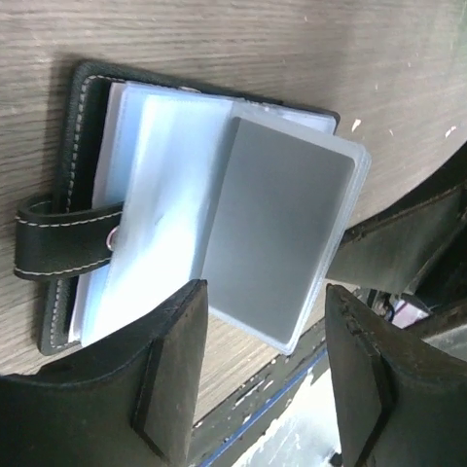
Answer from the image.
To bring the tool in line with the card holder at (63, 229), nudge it left.
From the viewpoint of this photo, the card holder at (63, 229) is 4.7 inches away.
